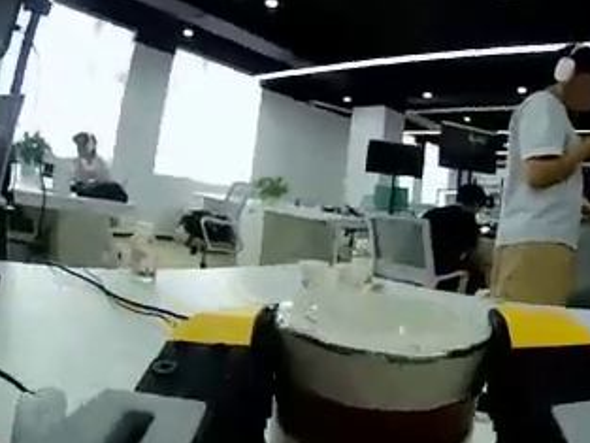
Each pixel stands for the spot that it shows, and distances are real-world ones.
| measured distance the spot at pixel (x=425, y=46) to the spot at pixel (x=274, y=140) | 244.0 cm |
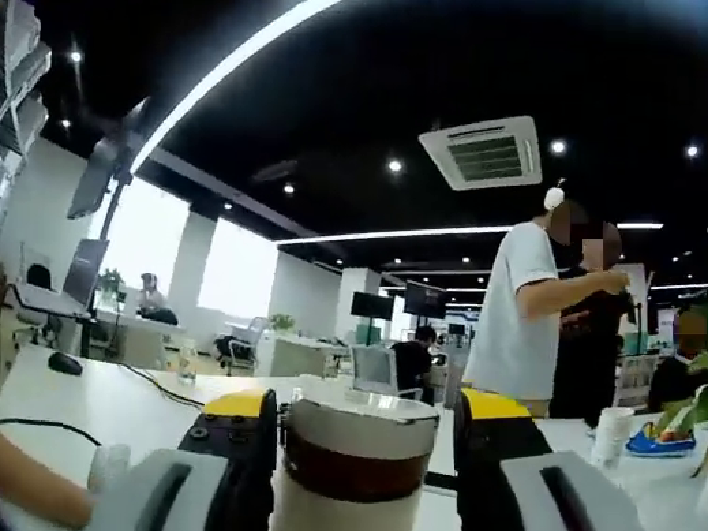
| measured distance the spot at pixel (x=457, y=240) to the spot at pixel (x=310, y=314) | 321.8 cm |
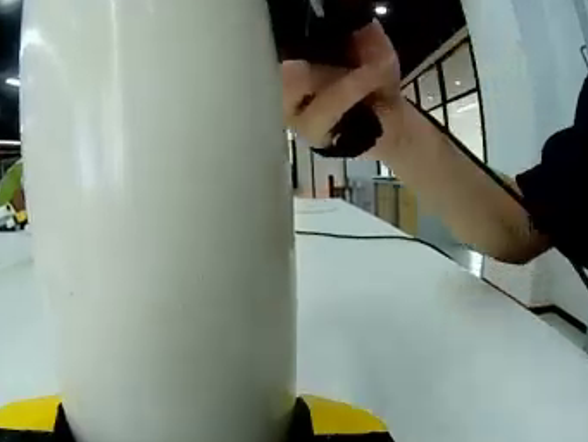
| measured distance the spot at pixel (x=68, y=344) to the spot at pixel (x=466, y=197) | 29.8 cm |
